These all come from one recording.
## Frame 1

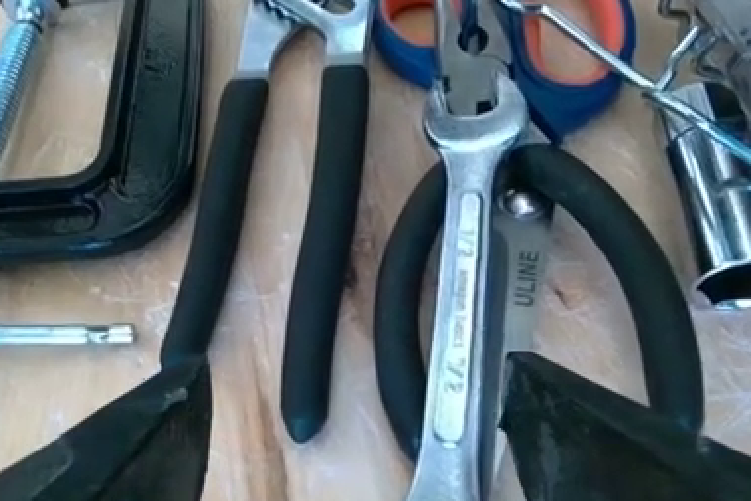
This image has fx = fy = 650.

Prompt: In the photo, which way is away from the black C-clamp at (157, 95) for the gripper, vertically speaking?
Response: down

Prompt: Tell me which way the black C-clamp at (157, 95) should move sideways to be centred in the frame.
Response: right

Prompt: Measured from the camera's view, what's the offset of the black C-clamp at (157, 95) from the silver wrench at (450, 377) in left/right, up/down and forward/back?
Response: left by 0.077 metres, up by 0.079 metres, forward by 0.068 metres

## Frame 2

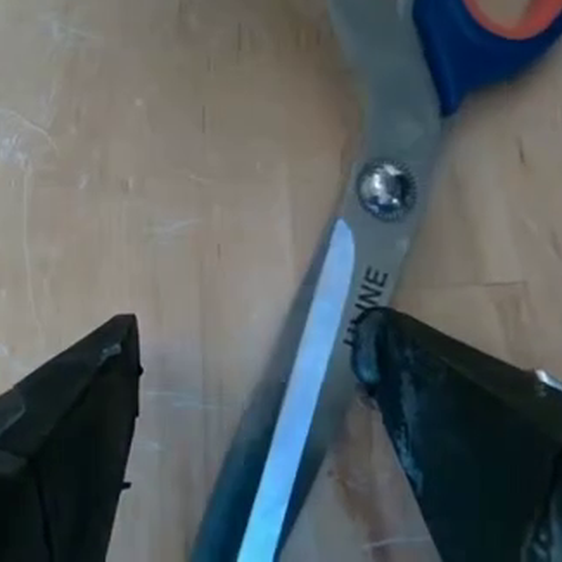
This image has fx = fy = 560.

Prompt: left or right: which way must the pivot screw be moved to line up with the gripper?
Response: left

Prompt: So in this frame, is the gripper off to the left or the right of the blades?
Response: left

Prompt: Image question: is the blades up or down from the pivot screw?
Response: down

